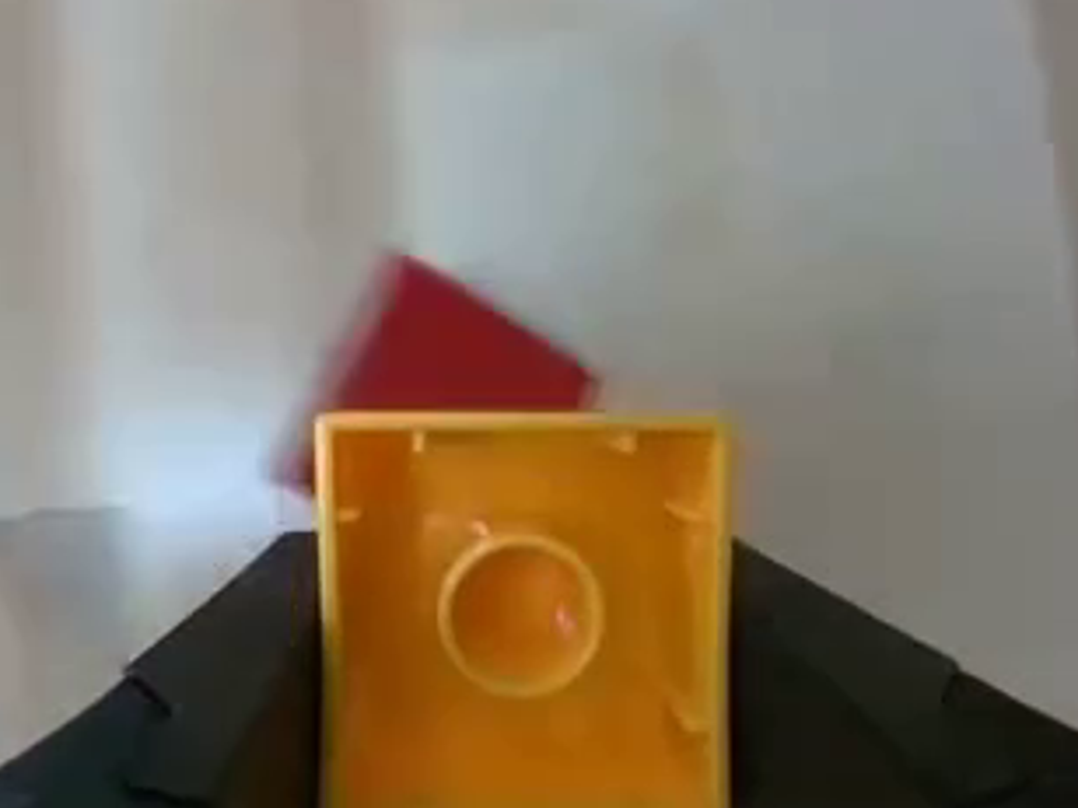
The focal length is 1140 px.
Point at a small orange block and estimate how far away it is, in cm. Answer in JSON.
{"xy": [526, 526], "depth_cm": 9.1}
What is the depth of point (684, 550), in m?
0.09
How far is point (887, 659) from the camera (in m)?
0.08
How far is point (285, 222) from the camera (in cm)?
16.0
